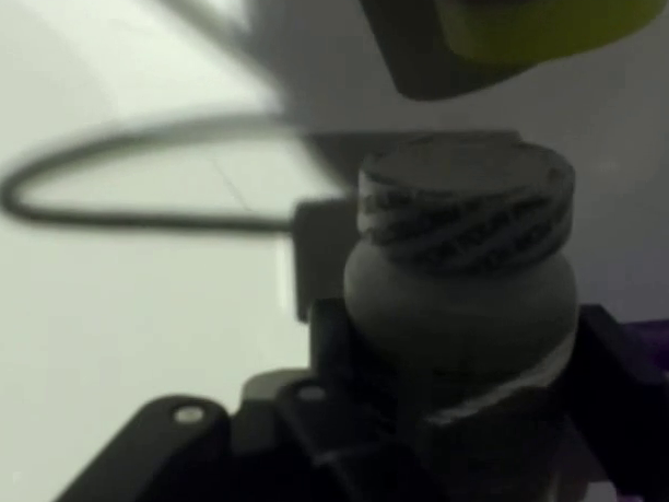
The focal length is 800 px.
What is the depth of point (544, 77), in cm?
16.7
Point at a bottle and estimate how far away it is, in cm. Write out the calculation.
Location: (458, 273)
Edge pixels: (354, 328), (575, 328)
Apparent size = 575 - 354 = 221 px
Physical size ~ 4.0 cm
Depth = focal length * physical size / apparent size = 800 * 4.0 / 221 = 14.5 cm
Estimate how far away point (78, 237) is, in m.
0.20
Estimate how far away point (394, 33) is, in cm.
16.7
